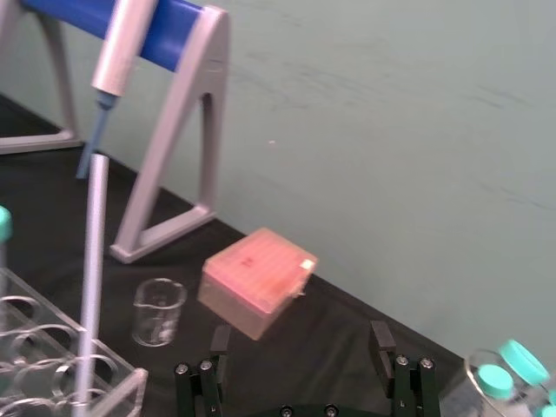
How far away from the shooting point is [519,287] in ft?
2.074

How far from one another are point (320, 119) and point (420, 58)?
205mm

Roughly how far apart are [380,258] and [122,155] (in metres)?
0.721

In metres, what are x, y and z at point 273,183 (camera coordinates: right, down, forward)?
(-0.018, -0.068, 0.775)

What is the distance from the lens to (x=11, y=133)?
1.771ft

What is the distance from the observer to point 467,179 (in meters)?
0.612

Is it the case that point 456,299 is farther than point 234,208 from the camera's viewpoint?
No

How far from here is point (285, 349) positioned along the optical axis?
0.348 meters

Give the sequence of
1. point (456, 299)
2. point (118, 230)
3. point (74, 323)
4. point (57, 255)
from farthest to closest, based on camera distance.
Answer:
point (456, 299), point (118, 230), point (57, 255), point (74, 323)

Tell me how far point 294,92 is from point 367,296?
0.469 metres

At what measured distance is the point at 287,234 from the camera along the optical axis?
0.802 m

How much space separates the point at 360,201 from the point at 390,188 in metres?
0.067

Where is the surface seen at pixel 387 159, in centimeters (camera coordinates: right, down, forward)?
(20.3, -10.5, 65.7)

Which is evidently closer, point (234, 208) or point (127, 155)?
point (234, 208)

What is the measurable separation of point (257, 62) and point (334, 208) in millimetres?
342

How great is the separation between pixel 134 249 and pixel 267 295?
0.529 feet

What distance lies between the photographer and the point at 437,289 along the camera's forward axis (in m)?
0.698

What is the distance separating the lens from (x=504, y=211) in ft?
1.981

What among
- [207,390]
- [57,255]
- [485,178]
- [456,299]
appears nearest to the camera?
[207,390]

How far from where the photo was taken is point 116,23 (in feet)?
1.061

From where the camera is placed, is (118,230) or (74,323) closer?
(74,323)

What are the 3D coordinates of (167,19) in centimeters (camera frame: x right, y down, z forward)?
(-11.5, -19.7, 34.2)

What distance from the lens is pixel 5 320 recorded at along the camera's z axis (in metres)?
0.226
